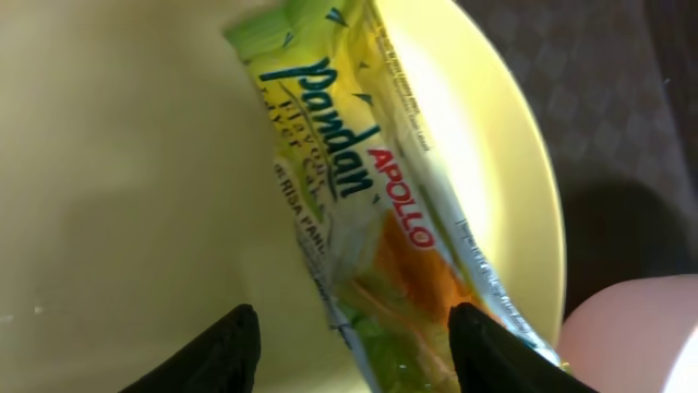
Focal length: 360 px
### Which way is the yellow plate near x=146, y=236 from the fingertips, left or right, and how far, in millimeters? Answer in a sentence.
The lateral move that lines the hand up with the yellow plate near x=146, y=236 is 56 millimeters to the left.

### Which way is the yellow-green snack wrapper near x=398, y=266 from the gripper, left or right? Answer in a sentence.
To center on the yellow-green snack wrapper near x=398, y=266, the arm must translate right.

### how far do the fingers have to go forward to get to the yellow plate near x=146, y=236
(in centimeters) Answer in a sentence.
Ignoring sideways offset, the yellow plate near x=146, y=236 is ahead of the fingertips along the approach axis by 1.2 centimeters.

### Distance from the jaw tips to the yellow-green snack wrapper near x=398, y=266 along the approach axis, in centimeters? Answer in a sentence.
The approach depth from the fingertips to the yellow-green snack wrapper near x=398, y=266 is about 1.0 centimeters.

